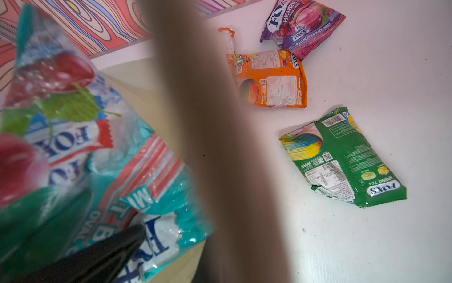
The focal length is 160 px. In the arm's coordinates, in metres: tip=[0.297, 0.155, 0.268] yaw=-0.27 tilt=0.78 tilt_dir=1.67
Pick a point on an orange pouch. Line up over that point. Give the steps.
Orange pouch: pixel (268, 78)
Going straight down, the gripper lands at: (255, 197)
Gap right in the image ≈ 0.045 m
Gap up in the image ≈ 0.225 m
Image right, in the arm's axes = (cos(yaw), sin(yaw)) = (cos(-0.27), sin(-0.27)) = (0.964, -0.267)
Image up, in the arm's axes = (-sin(yaw), cos(yaw)) = (0.267, 0.964)
Move = gap right * image right + gap up * image up = 0.045 * (0.964, -0.267) + 0.225 * (0.267, 0.964) = (0.103, 0.205) m
Target = tip + move = (0.297, 0.155) + (0.103, 0.205) = (0.400, 0.360) m
Length of the move = sqrt(0.103^2 + 0.205^2) = 0.229 m
Lined up to begin with (within 0.02 m)? 0.229 >= 0.02, so no
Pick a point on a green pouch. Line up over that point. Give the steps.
Green pouch: pixel (347, 159)
Going straight down, the gripper lands at: (255, 197)
Gap right in the image ≈ 0.158 m
Gap up in the image ≈ 0.061 m
Image right, in the arm's axes = (cos(yaw), sin(yaw)) = (cos(-0.27), sin(-0.27)) = (0.964, -0.267)
Image up, in the arm's axes = (-sin(yaw), cos(yaw)) = (0.267, 0.964)
Move = gap right * image right + gap up * image up = 0.158 * (0.964, -0.267) + 0.061 * (0.267, 0.964) = (0.169, 0.017) m
Target = tip + move = (0.297, 0.155) + (0.169, 0.017) = (0.466, 0.172) m
Length of the move = sqrt(0.169^2 + 0.017^2) = 0.170 m
Lined up to begin with (within 0.02 m)? 0.170 >= 0.02, so no
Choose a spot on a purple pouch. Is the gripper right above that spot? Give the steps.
Purple pouch: pixel (300, 26)
Going straight down, the gripper lands at: (255, 197)
Gap right in the image ≈ 0.115 m
Gap up in the image ≈ 0.318 m
Image right, in the arm's axes = (cos(yaw), sin(yaw)) = (cos(-0.27), sin(-0.27)) = (0.964, -0.267)
Image up, in the arm's axes = (-sin(yaw), cos(yaw)) = (0.267, 0.964)
Move = gap right * image right + gap up * image up = 0.115 * (0.964, -0.267) + 0.318 * (0.267, 0.964) = (0.196, 0.276) m
Target = tip + move = (0.297, 0.155) + (0.196, 0.276) = (0.493, 0.431) m
Length of the move = sqrt(0.196^2 + 0.276^2) = 0.339 m
Lined up (within 0.02 m)? 0.339 >= 0.02, so no
